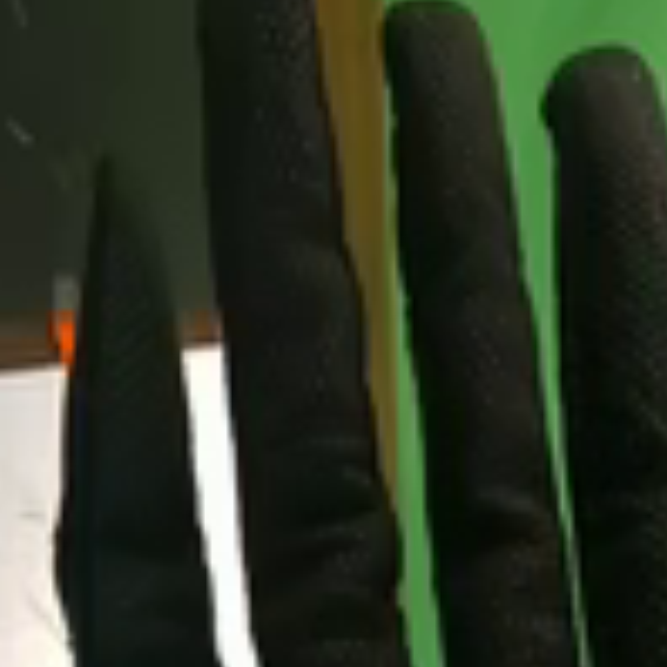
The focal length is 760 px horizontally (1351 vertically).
The point at column 57, row 16 sits 0.23 metres from the camera.
The distance from the point at column 131, row 3 to the point at column 16, row 245 is 0.07 metres.
From the look of it, the point at column 3, row 43 is 0.21 metres from the camera.
Looking through the camera, the point at column 23, row 454 is about 0.21 metres away.
The straight-line distance between the point at column 340, row 124 and the point at column 57, row 16 is 0.19 metres.
A string stretched from the point at column 16, row 198 to the point at column 23, row 454 would measure 0.04 metres.
The distance between the lens and the point at column 131, row 3 is 0.26 metres.
The distance from the camera to the point at column 16, row 245 is 0.21 metres.
